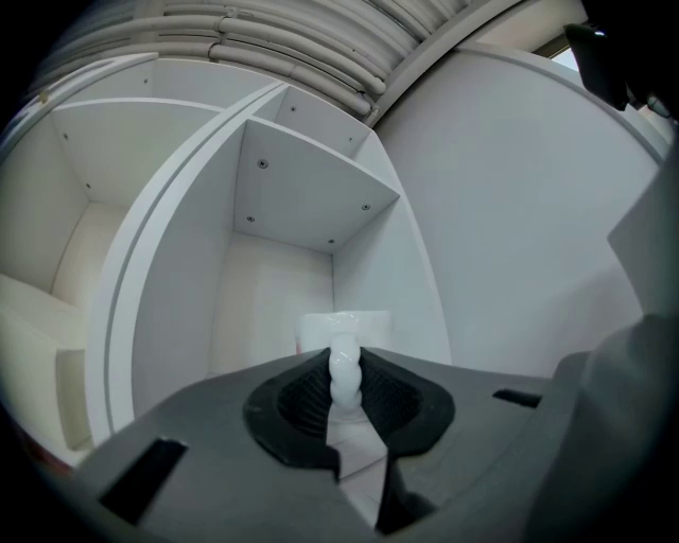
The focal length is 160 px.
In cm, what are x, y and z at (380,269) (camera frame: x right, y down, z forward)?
(7.0, -0.2, 27.9)

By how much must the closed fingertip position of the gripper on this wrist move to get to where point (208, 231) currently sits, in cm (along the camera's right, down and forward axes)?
(-15.5, -9.7, 3.6)

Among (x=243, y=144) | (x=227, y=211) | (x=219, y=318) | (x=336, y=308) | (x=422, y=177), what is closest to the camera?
(x=243, y=144)

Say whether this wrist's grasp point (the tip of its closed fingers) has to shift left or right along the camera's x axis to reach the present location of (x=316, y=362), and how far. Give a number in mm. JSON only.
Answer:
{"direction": "left", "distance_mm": 22}

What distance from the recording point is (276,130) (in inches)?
5.89

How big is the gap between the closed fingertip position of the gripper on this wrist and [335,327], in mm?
18

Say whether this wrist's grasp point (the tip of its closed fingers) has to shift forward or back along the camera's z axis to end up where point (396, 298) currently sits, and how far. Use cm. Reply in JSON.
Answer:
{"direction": "forward", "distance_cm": 13.0}

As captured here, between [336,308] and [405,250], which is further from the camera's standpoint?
[336,308]

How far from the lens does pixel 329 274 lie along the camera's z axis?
410 mm

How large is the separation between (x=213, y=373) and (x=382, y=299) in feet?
1.053

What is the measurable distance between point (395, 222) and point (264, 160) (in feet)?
0.739

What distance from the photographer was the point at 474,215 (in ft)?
1.386

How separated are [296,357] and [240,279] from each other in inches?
10.32

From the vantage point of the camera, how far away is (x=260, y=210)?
0.267 metres

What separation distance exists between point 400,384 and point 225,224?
29.0cm

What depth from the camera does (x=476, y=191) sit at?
417 millimetres

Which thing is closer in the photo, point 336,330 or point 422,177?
point 336,330

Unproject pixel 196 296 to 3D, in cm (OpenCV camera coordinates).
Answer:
(-15.9, 2.8, 14.1)

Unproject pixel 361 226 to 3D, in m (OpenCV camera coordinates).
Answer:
(0.043, -0.095, 0.331)

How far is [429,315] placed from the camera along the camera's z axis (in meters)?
0.190

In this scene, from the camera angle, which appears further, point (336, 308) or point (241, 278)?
point (336, 308)

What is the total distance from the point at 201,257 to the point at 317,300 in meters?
0.260

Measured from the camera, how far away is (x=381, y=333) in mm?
122

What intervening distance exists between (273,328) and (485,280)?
57.1 centimetres

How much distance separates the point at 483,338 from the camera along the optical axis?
13.77 inches

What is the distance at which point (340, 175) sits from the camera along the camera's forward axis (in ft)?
0.722

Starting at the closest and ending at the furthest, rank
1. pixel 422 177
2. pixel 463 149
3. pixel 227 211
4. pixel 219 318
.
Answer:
1. pixel 227 211
2. pixel 219 318
3. pixel 463 149
4. pixel 422 177
